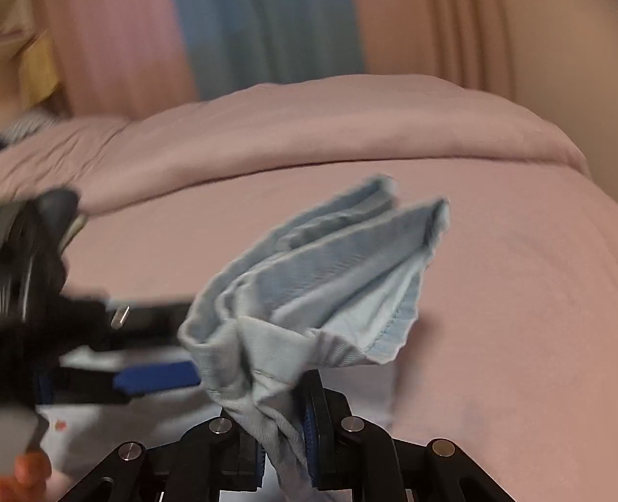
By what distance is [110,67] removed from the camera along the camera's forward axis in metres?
0.993

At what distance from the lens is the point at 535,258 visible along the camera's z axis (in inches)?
9.94

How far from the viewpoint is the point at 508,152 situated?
44.8cm

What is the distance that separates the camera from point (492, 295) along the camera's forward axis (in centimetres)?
23.0

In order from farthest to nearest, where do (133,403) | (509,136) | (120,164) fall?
(120,164) > (509,136) > (133,403)

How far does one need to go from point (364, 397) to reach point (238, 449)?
128mm

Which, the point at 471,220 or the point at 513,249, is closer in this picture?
the point at 513,249

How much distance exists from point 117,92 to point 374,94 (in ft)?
3.984

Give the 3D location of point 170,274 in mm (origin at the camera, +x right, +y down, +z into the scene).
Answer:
(-165, 25, 331)

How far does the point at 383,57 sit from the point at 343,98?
0.619m

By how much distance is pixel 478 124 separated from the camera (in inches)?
17.71

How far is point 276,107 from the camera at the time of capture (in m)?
0.679

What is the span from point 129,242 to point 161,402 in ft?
1.064

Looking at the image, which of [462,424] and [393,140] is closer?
[462,424]

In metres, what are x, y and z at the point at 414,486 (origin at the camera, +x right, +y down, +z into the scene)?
(0.032, 0.065, 0.062)

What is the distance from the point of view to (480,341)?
0.650ft

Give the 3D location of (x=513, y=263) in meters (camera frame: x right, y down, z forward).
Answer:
(0.209, 0.006, 0.254)

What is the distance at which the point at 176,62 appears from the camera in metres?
1.039

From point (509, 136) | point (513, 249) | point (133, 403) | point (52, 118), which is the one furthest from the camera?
point (52, 118)

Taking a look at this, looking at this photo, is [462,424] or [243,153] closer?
[462,424]

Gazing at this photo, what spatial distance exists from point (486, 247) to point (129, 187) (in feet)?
2.019

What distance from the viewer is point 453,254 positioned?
0.917 ft

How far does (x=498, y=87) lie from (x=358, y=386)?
53.38 inches
